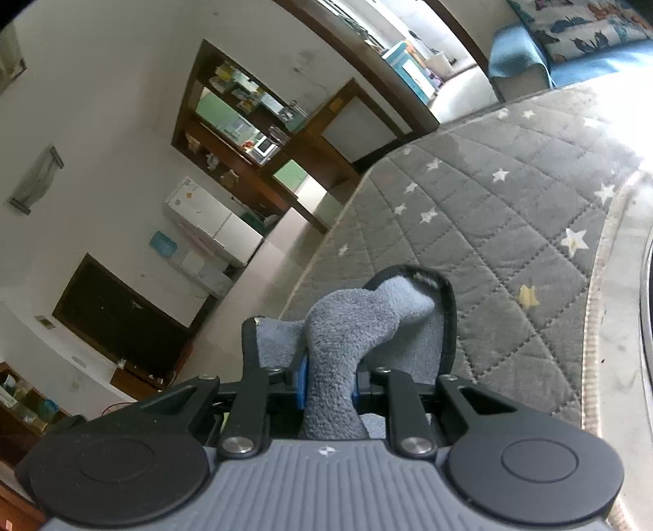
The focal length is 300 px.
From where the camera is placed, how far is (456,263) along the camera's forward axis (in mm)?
258

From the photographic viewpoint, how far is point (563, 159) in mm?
208

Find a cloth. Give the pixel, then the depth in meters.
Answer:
[347, 339], 0.116 meters

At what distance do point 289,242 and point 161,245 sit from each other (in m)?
1.859

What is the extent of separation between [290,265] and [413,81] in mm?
2165

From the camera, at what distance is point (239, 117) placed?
10.752 ft

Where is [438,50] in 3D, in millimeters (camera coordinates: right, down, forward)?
(1392, -2908, 2758)

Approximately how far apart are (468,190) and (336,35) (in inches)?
81.55

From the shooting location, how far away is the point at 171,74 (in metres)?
2.413

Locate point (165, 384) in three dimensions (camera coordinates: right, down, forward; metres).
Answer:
(-2.336, 1.441, 3.769)

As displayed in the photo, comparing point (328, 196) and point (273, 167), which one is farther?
point (328, 196)

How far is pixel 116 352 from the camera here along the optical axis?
135.81 inches

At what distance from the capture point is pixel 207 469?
47 mm

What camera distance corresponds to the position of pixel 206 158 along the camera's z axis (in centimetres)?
369.2

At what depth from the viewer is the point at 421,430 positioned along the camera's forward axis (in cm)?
6.1

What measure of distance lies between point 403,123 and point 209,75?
200.7 cm

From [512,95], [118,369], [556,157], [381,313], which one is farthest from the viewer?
[118,369]

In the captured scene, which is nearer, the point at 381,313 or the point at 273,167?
the point at 381,313
